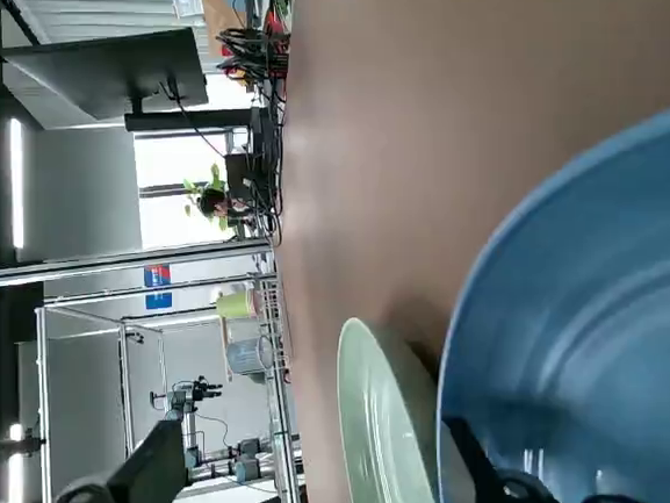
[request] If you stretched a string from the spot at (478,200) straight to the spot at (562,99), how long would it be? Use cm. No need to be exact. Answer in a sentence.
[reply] In the real scene, the spot at (478,200) and the spot at (562,99) are separated by 5 cm, point to point.
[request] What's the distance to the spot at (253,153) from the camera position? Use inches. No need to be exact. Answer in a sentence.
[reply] The spot at (253,153) has a depth from the camera of 44 in.
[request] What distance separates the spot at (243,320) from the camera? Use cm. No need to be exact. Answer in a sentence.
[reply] The camera is separated from the spot at (243,320) by 122 cm.
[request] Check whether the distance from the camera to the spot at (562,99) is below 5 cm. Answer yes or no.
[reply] No
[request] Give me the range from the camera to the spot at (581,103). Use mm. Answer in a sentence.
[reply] From the lens, the spot at (581,103) is about 108 mm away.
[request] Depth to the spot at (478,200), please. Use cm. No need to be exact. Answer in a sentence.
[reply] The spot at (478,200) appears at a camera distance of 16 cm.
